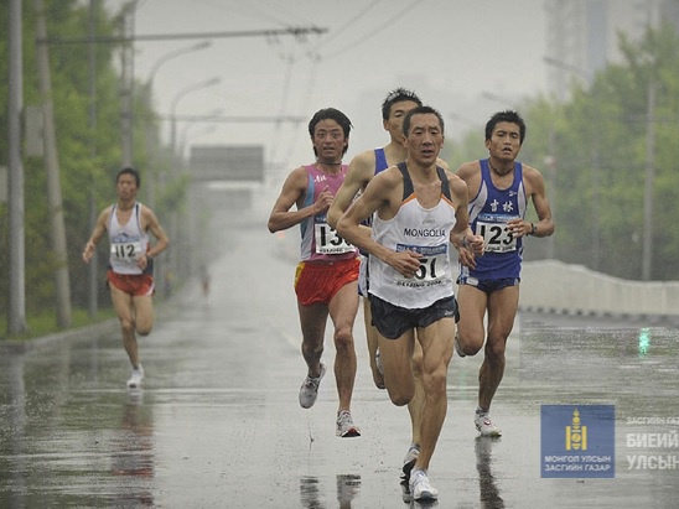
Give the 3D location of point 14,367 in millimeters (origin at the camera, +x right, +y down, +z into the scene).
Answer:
(-3936, 1365, 23224)

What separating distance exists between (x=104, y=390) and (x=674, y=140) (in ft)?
146

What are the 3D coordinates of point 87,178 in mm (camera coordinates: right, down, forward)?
(-5553, -1664, 42248)

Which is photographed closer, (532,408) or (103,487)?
(103,487)

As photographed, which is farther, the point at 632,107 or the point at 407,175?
the point at 632,107

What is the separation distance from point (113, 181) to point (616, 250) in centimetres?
2812

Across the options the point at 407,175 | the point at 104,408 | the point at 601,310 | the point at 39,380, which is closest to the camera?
the point at 407,175

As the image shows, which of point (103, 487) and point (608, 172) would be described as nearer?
point (103, 487)

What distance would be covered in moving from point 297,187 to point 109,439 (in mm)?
2163

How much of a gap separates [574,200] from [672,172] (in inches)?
684

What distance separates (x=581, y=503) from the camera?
9.42m

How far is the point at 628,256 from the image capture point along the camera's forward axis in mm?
72444

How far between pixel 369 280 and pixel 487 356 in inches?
99.0

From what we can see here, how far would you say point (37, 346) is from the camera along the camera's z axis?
95.9ft

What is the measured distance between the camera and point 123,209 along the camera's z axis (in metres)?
19.4

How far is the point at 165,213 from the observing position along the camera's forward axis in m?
74.1

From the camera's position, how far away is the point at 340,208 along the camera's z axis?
10.9 meters

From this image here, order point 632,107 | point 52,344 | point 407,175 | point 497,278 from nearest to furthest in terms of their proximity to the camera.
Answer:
point 407,175 → point 497,278 → point 52,344 → point 632,107

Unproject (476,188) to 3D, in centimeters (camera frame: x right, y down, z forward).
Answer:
(92, -44, 1292)

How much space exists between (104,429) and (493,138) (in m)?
3.62

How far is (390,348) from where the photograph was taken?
34.7 feet

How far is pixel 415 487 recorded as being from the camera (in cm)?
965

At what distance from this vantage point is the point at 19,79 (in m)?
30.6
